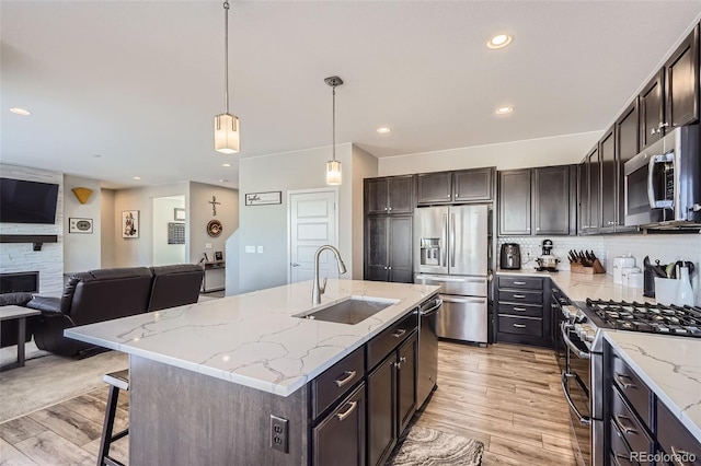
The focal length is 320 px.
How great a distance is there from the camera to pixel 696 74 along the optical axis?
1.60m

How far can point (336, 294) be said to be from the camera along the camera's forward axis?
254 centimetres

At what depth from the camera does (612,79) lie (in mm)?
2715

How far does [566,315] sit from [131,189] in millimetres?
10184

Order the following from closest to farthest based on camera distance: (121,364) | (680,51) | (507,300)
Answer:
(680,51) → (121,364) → (507,300)

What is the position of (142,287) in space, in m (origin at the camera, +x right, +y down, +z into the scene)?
(-2.42, 0.63, 3.79)

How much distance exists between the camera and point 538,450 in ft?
6.97

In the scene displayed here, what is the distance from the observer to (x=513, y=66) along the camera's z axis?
252cm

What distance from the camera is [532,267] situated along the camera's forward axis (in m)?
4.56

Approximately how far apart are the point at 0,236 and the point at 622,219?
9169 millimetres

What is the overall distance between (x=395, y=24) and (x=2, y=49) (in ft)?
9.04

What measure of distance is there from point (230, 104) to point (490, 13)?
2427 millimetres

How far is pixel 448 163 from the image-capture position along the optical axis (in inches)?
198

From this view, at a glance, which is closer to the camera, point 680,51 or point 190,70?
point 680,51

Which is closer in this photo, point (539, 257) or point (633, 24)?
point (633, 24)

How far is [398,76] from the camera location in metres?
2.68

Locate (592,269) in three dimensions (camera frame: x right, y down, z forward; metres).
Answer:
(2.89, 0.44, 3.89)

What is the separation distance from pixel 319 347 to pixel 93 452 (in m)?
1.93

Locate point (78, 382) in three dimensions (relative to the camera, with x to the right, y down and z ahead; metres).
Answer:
(-2.57, 1.41, 3.07)

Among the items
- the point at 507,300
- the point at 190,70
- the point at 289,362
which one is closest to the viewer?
the point at 289,362

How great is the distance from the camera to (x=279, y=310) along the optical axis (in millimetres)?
2020

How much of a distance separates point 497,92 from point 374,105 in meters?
1.16
